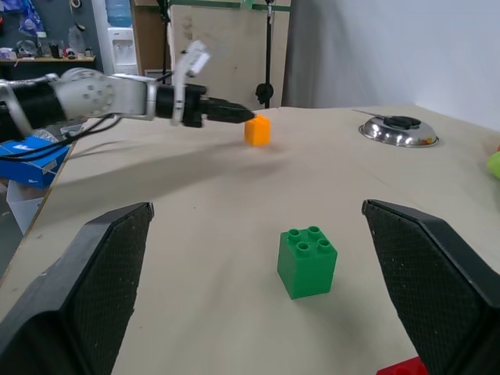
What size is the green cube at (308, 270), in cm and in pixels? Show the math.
Actual span ≈ 5.0 cm
Edge pixels: (302, 229), (312, 295)
Apparent span = √((312 - 302)² + (295 - 229)²) = 67 px
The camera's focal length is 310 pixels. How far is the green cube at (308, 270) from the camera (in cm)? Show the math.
Distance = focal length × actual span / apparent span = 310 × 5.0 / 67 = 23.1 cm
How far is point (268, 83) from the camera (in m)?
1.030
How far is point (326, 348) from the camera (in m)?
0.190
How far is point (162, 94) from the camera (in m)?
0.412
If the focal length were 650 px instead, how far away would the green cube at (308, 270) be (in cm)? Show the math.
Distance = focal length × actual span / apparent span = 650 × 5.0 / 67 = 48.5 cm
